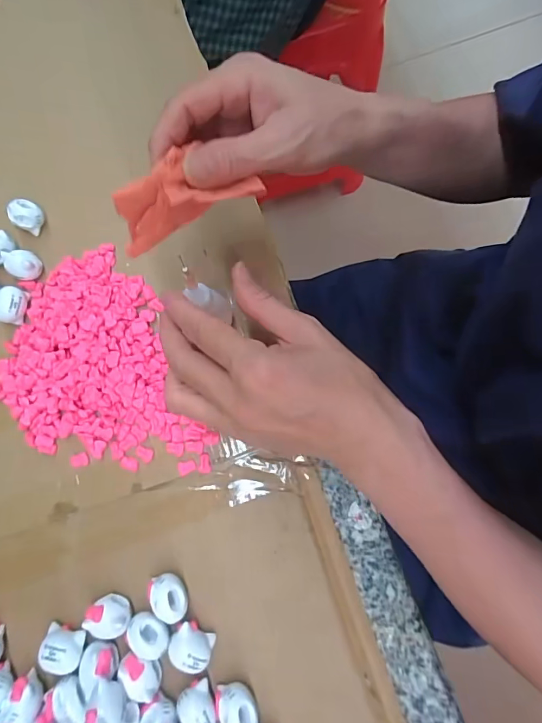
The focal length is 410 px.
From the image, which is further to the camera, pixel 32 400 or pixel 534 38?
pixel 534 38

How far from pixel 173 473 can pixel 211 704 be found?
12.8 cm

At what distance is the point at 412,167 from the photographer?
0.291 metres

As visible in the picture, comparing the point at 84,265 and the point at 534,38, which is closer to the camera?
the point at 84,265

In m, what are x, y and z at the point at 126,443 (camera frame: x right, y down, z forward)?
(-0.100, 0.053, 0.278)

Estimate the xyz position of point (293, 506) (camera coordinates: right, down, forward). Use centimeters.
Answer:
(1.3, 9.3, 28.7)

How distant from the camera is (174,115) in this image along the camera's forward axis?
198mm

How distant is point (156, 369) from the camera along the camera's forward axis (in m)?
0.284

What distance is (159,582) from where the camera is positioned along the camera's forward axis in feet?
0.859

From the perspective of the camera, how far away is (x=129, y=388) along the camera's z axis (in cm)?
27.2

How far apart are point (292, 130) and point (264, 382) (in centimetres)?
12.8

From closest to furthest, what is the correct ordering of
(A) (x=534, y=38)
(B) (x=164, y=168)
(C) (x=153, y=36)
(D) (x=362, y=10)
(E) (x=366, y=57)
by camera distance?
1. (B) (x=164, y=168)
2. (C) (x=153, y=36)
3. (D) (x=362, y=10)
4. (E) (x=366, y=57)
5. (A) (x=534, y=38)

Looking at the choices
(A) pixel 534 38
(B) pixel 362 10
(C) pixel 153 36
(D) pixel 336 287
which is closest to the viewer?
(C) pixel 153 36

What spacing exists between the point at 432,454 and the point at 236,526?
13.4 centimetres

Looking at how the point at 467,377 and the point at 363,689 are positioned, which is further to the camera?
the point at 467,377

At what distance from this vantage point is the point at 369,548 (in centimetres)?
29.0

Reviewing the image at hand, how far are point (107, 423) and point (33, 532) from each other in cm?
8.7

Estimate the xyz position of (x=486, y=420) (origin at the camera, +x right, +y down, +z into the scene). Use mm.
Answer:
(147, 38, 309)

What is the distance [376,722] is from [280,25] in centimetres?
71.6

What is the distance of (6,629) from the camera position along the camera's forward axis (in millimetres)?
265

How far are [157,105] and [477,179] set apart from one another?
28.6cm

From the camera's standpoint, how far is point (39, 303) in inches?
11.32

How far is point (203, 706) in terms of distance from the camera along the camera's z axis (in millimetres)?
253
